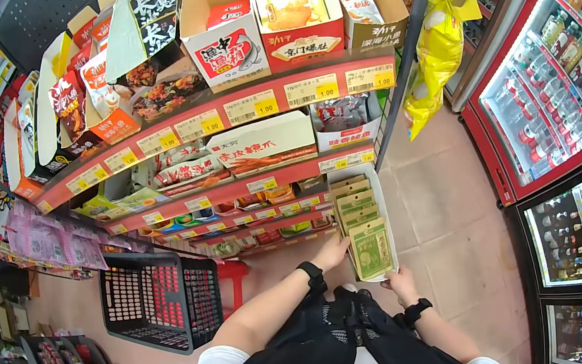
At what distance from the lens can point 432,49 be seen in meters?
0.196

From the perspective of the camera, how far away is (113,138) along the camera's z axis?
272 mm

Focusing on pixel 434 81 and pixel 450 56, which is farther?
pixel 434 81

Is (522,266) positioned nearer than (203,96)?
No

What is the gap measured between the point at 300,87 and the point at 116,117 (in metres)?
0.229

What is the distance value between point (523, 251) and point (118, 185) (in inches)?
74.39

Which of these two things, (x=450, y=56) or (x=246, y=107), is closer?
(x=450, y=56)

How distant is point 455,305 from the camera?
1060mm

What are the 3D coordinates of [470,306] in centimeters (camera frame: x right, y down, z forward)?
(100.6, 73.4, 102.5)

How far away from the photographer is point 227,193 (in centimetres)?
52.4

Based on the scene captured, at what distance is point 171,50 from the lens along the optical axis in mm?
192

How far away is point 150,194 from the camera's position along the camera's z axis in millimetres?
451

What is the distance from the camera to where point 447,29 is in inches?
6.07

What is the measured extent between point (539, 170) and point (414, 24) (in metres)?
1.369

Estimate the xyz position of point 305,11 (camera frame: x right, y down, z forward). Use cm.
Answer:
(1.0, -20.2, 24.5)

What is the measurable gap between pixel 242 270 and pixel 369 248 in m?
0.938

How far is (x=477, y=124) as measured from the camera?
1.247 m

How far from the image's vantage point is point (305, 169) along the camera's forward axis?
50.3 centimetres

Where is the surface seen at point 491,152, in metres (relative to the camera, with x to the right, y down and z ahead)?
(1.229, -0.189, 1.168)

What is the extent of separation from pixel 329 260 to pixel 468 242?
122.3 cm

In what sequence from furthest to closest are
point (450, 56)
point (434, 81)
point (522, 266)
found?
1. point (522, 266)
2. point (434, 81)
3. point (450, 56)

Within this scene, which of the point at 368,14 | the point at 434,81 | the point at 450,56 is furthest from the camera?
the point at 368,14

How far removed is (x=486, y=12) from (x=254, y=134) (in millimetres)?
1400
